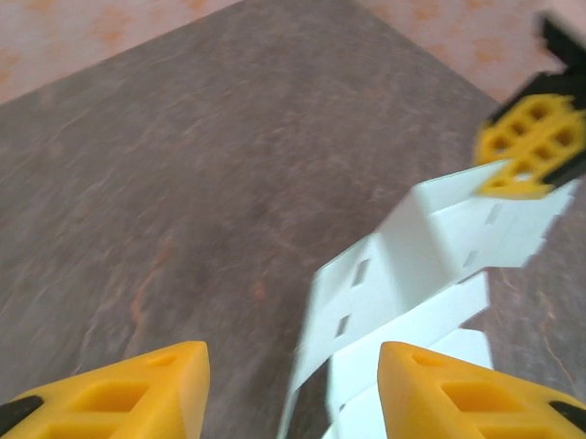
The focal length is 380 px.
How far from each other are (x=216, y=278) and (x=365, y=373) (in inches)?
6.65

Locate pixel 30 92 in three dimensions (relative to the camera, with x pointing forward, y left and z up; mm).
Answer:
(423, 299, 144)

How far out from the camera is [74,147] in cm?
40.2

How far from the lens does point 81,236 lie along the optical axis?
14.05 inches

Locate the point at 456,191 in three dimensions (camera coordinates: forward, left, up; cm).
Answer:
(21.4, -9.2, 1.6)

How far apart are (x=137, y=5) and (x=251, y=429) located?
1.628 ft

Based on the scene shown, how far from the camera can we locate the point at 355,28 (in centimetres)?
66.5

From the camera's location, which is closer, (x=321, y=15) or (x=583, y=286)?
(x=583, y=286)

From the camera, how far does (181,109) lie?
0.468 meters

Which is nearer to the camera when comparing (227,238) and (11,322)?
(11,322)

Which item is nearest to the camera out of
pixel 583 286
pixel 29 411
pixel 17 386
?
pixel 29 411

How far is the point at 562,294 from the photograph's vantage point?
48.3 centimetres

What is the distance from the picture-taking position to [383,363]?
0.295 ft

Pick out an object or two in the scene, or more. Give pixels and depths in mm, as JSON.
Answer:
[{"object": "paper box", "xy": [418, 247], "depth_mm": 171}]

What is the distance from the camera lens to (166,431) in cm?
6.5

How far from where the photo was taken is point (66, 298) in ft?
1.071

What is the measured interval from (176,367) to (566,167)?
211 millimetres

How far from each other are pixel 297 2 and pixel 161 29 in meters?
0.262
